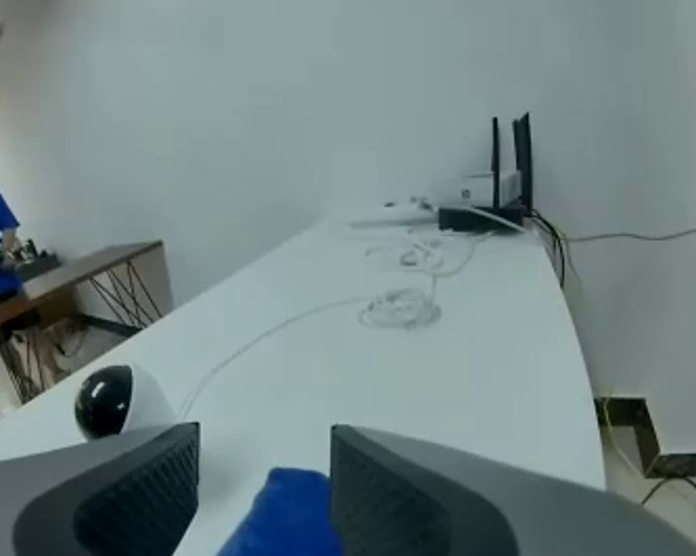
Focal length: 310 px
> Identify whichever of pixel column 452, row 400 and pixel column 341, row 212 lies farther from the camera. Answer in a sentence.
That's pixel column 341, row 212.
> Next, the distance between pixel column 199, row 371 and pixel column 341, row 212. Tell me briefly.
approx 780mm
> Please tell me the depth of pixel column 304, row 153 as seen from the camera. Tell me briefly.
Looks like 990mm.
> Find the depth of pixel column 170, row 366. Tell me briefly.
Close to 362mm.
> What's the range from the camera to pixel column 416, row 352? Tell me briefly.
Somewhere near 345mm.
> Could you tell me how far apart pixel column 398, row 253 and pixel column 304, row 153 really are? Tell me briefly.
Close to 567mm.
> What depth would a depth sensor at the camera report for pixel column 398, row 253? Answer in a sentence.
I'd estimate 621mm.
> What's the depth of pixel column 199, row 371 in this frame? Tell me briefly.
Around 349mm.
